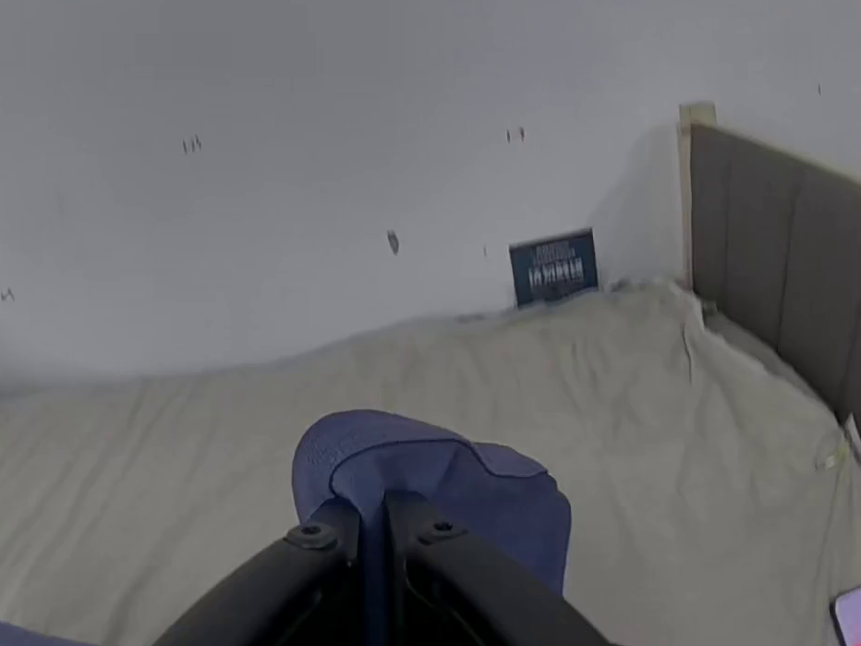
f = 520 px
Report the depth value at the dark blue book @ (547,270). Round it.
approx. 1.04 meters
